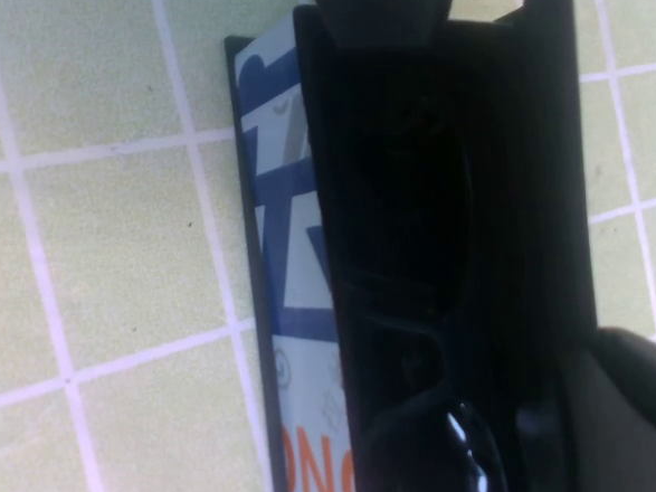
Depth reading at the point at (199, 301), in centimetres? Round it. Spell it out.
Sixteen centimetres.
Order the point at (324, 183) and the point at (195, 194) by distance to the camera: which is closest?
The point at (324, 183).
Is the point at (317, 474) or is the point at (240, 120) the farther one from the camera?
The point at (240, 120).
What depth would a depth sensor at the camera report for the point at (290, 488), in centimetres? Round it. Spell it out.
Seventeen centimetres.
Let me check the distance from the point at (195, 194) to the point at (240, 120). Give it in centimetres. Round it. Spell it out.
Two centimetres.
